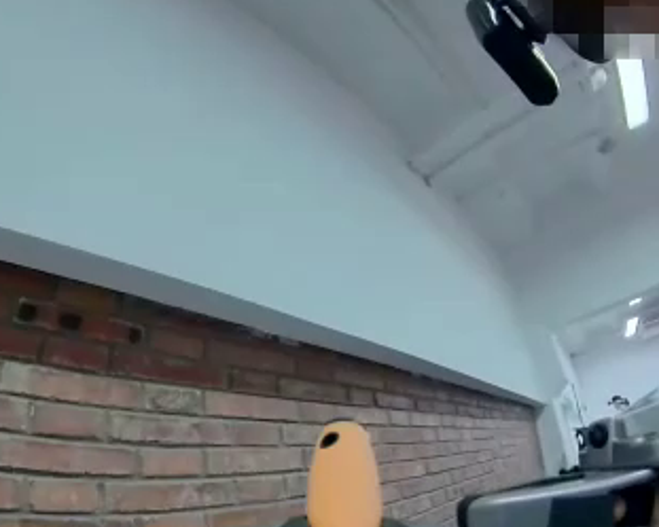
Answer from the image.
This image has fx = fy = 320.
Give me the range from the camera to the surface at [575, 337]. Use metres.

4.70

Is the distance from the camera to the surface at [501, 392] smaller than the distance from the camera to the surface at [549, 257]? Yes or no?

yes

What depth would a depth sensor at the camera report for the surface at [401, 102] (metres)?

2.16

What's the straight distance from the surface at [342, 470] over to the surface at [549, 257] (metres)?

3.56

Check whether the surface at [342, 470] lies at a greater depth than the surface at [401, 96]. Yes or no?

no

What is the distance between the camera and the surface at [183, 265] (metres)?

0.55

